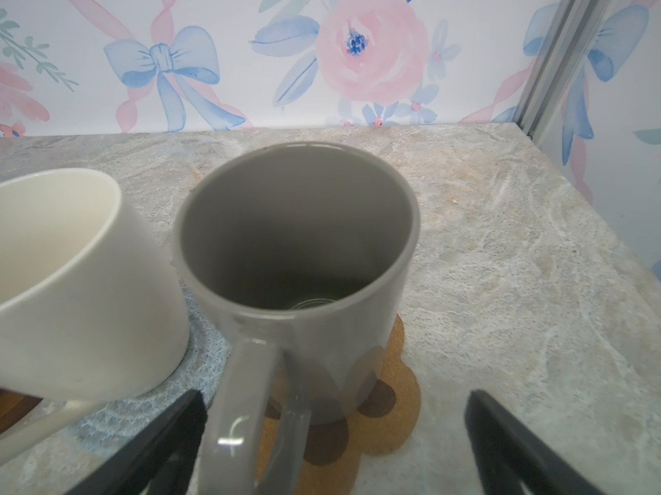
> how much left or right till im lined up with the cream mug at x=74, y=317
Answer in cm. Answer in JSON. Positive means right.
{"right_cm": -9}
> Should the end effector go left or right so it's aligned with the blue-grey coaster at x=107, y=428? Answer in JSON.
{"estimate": "left"}
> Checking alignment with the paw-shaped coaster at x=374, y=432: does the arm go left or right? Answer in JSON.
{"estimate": "right"}
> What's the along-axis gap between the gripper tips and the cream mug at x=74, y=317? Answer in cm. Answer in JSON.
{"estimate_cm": 2}
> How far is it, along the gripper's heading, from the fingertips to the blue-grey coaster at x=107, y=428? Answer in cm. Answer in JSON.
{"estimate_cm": 4}
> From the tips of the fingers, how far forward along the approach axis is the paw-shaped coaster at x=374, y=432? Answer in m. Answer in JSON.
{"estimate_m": 0.03}
